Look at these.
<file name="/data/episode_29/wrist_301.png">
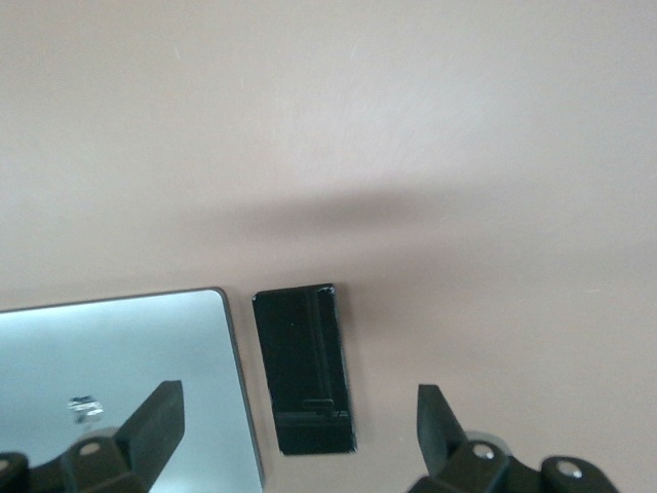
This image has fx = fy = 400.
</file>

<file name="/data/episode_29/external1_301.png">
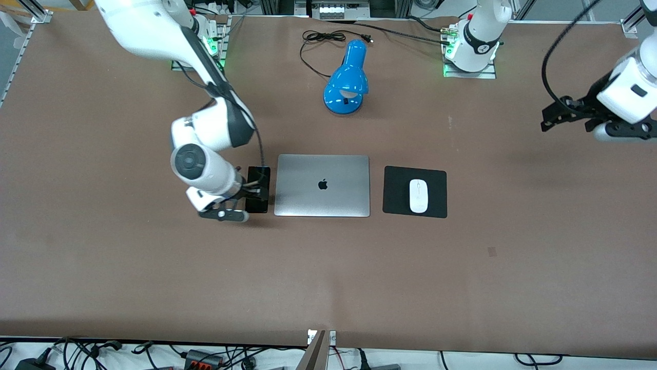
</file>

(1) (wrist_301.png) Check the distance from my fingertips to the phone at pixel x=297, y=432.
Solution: 8.4 inches
